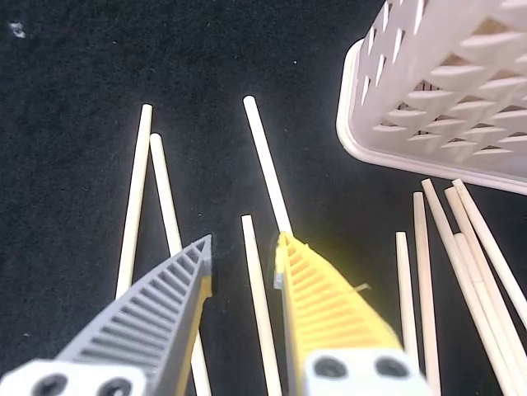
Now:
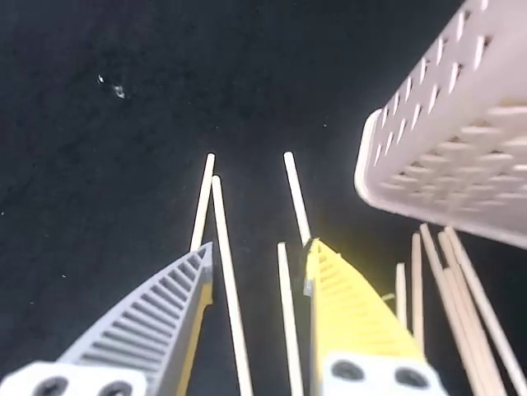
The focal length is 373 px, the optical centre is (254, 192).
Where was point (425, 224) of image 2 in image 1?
[428, 180]
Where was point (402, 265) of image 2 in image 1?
[402, 234]
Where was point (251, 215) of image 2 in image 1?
[205, 183]
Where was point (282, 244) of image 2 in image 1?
[248, 218]
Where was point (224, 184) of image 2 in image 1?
[166, 143]
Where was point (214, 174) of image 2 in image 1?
[152, 132]
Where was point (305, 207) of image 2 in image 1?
[275, 167]
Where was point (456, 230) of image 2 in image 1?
[467, 184]
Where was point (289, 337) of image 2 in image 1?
[263, 338]
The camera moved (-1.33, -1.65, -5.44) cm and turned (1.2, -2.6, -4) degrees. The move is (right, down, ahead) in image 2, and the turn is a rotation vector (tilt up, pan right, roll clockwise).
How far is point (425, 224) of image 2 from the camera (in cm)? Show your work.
Same point in image 1: (428, 180)
Lens distortion: small
Without the rotation = (428, 180) rotated by (-1.2, 2.6, 4) degrees = (449, 201)
Parallax in x = 449 - 425 = 24 px
Pixels from centre = 449 - 254 = 195 px
Depth = (focal length * move right - pixels from centre * move ahead) / parallax = (373 * (-1.33) - 195 * (-5.44)) / 24 = (-496.09 - (-1060.8)) / 24 = 564.71 / 24 = 23.5 cm
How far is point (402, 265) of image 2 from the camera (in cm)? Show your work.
Same point in image 1: (402, 234)
Lens distortion: small
Without the rotation = (402, 234) rotated by (-1.2, 2.6, 4) degrees = (419, 254)
Parallax in x = 419 - 402 = 17 px
Pixels from centre = 419 - 254 = 165 px
Depth = (focal length * move right - pixels from centre * move ahead) / parallax = (373 * (-1.33) - 165 * (-5.44)) / 17 = (-496.09 - (-897.6)) / 17 = 401.51 / 17 = 23.6 cm
